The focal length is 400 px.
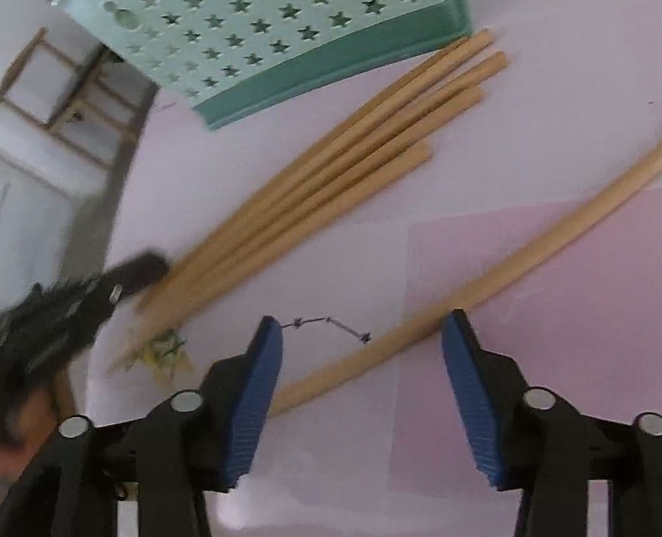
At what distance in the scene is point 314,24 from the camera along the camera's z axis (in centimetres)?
16.6

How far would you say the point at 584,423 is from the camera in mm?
66

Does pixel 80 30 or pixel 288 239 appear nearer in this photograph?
pixel 288 239

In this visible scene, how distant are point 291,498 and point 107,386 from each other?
0.536 feet

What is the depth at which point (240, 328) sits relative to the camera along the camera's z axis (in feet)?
0.583

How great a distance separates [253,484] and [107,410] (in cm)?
13.8

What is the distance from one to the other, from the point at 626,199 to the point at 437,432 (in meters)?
0.097

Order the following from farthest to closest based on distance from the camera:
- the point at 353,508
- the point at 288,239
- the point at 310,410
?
the point at 288,239, the point at 310,410, the point at 353,508

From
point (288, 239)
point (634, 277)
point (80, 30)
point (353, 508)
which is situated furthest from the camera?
point (80, 30)

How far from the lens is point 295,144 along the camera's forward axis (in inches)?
7.80

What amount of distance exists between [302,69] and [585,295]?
0.567 feet

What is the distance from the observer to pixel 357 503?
0.401ft

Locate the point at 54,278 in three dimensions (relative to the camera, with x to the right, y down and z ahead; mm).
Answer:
(-1365, 86, 1645)

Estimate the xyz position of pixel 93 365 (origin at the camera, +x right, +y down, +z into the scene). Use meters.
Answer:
(-0.172, 0.074, 0.250)

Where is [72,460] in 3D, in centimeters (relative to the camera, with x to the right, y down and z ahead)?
(-5.1, 3.9, 6.1)

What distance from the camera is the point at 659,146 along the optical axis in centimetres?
9.8

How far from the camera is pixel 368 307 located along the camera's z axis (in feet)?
0.476

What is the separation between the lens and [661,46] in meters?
0.103

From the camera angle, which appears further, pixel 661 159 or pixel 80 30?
pixel 80 30

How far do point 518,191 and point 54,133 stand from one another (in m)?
1.727

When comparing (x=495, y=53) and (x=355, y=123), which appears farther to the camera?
(x=355, y=123)

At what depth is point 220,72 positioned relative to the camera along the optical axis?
0.203m

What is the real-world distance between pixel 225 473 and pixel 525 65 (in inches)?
6.85
